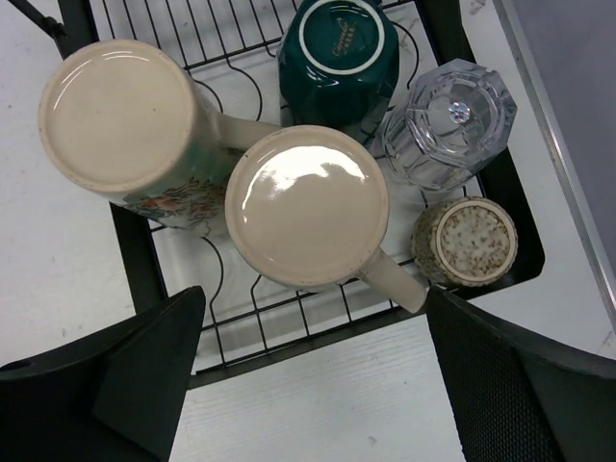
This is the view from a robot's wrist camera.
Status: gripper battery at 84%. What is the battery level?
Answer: 84%
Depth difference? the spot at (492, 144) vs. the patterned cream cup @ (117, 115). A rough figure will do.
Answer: 5 cm
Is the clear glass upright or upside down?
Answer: The clear glass is upside down.
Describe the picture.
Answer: Several mugs and cups, including a clear faceted glass, sit on a black wire dish rack on a pale surface, with two dark gripper fingers at the bottom.
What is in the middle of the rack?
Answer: It is a cream mug with its handle pointing to the lower right.
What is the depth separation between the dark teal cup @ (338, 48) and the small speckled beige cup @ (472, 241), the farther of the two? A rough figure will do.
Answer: 6 cm
